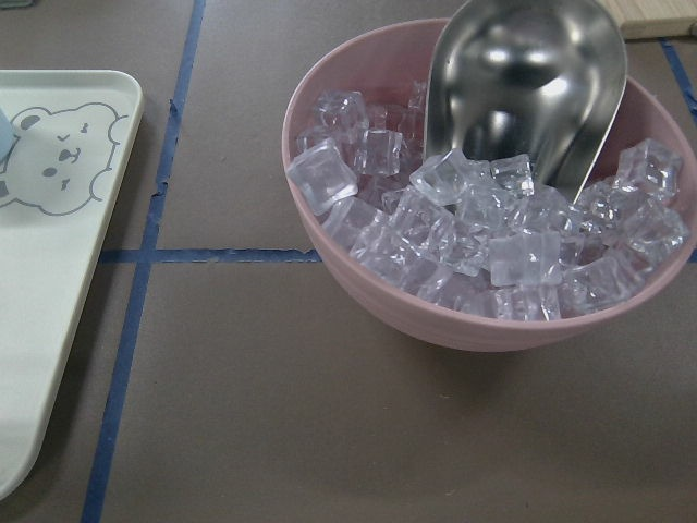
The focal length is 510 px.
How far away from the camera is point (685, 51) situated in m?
0.42

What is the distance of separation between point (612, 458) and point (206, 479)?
0.718ft

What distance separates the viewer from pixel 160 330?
309 millimetres

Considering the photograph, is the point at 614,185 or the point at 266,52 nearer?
the point at 614,185

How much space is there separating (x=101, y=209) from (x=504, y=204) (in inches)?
9.96

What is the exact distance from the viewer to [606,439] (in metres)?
0.28

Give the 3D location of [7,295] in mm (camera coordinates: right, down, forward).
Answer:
(-214, 20, 316)

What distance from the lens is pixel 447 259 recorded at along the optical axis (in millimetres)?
239

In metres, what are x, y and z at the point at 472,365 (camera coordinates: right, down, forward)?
(0.072, 0.059, 0.297)

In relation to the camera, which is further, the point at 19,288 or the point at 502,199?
the point at 19,288

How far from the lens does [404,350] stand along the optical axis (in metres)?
0.30

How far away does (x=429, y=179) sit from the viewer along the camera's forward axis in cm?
25.9

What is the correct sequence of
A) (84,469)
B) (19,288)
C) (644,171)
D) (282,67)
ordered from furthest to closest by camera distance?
(282,67) > (19,288) > (84,469) > (644,171)

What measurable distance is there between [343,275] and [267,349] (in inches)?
3.73

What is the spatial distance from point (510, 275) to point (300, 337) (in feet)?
0.43

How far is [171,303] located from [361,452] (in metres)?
0.15

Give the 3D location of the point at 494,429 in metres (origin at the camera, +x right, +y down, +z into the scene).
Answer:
(0.081, 0.092, 0.281)

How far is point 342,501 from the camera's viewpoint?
265 mm

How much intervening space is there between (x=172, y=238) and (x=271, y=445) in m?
0.15

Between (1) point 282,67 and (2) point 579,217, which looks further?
(1) point 282,67

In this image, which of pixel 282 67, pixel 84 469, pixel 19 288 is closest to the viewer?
pixel 84 469

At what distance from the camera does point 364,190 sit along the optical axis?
0.28 meters

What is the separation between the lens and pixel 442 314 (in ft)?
0.66
